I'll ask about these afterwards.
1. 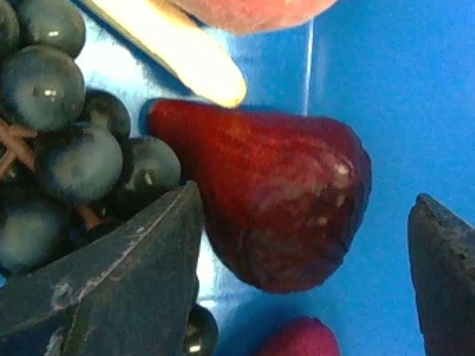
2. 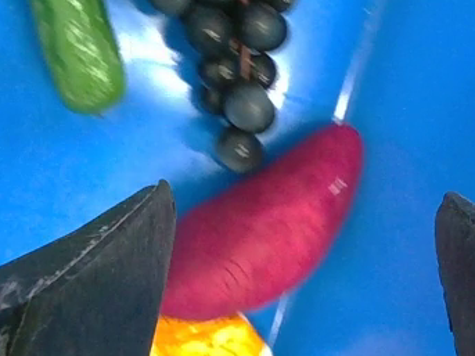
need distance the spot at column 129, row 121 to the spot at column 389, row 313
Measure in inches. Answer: 5.3 inches
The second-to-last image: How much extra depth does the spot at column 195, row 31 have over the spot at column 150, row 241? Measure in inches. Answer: 1.5 inches
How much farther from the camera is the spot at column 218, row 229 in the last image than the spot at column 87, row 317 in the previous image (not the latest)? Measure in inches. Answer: 6.1 inches
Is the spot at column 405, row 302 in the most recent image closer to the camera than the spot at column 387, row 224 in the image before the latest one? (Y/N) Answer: N
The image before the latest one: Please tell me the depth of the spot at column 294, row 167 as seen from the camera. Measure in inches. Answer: 5.5 inches
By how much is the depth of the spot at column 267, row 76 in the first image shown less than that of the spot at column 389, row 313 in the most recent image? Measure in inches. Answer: 2.3 inches
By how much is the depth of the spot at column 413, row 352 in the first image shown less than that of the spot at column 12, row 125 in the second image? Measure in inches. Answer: 3.5 inches
